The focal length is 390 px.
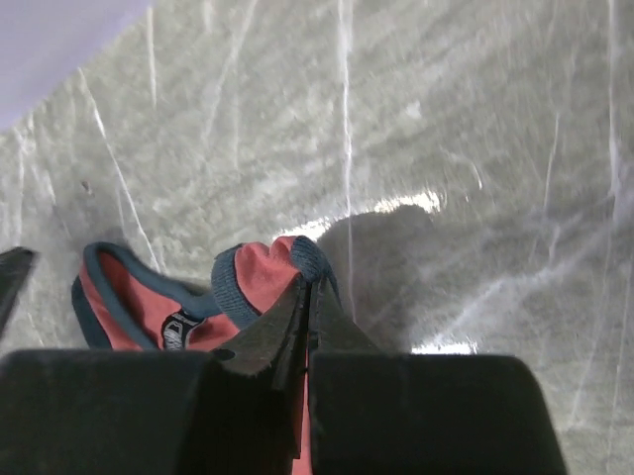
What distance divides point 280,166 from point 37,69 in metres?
0.24

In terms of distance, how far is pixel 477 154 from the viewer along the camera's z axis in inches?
6.91

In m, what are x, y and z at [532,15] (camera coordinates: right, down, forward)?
(0.085, -0.090, 0.157)

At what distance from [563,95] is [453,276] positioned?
0.09 m

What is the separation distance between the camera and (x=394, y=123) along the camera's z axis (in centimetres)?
19.2

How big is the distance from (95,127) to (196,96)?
0.11 meters

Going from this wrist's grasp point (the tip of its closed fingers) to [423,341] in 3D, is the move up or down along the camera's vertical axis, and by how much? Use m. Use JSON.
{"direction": "down", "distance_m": 0.037}

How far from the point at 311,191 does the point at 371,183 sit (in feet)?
0.12

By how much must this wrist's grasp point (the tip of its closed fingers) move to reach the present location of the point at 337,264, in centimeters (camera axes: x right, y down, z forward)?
(1.2, -0.2, 7.0)

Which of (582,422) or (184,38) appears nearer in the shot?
(582,422)

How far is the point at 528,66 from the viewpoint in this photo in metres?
0.16

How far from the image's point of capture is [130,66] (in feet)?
0.91

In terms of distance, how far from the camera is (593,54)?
0.491 feet

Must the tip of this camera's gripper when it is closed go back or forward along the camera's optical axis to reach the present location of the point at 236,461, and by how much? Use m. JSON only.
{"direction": "back", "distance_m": 0.103}

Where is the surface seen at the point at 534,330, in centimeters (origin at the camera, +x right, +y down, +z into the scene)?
(9.5, 4.3, 17.5)

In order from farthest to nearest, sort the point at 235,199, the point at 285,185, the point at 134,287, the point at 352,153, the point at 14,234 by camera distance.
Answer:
the point at 14,234 > the point at 134,287 > the point at 235,199 > the point at 285,185 > the point at 352,153

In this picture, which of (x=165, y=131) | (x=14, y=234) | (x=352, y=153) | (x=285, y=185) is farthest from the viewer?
(x=14, y=234)

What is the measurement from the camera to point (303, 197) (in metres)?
0.22

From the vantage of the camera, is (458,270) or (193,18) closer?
(458,270)

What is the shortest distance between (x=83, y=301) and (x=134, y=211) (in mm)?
94

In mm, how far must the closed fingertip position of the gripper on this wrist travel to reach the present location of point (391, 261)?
68

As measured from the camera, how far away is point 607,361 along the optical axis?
163 mm

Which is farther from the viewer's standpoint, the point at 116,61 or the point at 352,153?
the point at 116,61

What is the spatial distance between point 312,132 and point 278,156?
26 millimetres

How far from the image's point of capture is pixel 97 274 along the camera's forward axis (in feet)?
1.00

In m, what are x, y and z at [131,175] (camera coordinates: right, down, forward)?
(-0.147, -0.046, 0.294)

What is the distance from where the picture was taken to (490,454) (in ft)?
0.10
